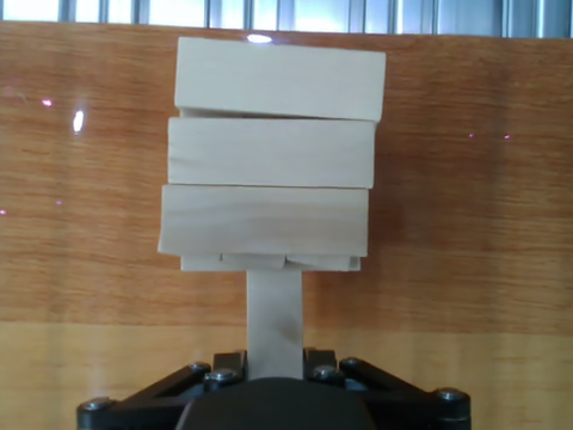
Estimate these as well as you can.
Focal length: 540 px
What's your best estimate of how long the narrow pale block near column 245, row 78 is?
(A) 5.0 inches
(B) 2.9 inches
(B)
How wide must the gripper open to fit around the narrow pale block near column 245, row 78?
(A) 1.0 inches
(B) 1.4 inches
(A)
